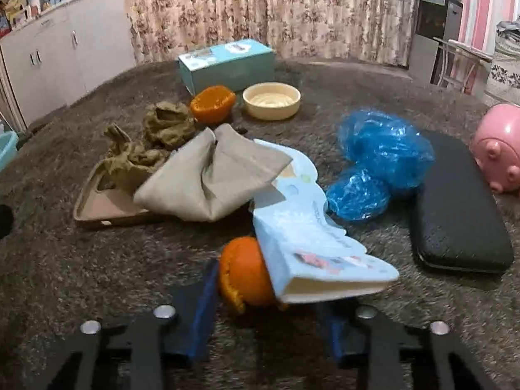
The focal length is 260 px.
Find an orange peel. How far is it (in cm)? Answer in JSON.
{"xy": [243, 276], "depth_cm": 10.0}
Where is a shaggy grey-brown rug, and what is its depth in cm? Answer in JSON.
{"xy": [54, 256], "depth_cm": 13.6}
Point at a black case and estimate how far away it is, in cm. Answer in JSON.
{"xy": [459, 210], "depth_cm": 13.8}
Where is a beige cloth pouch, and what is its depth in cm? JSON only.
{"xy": [213, 177], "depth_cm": 14.7}
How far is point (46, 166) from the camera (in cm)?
21.3
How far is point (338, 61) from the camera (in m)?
2.263
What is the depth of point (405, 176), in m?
0.142
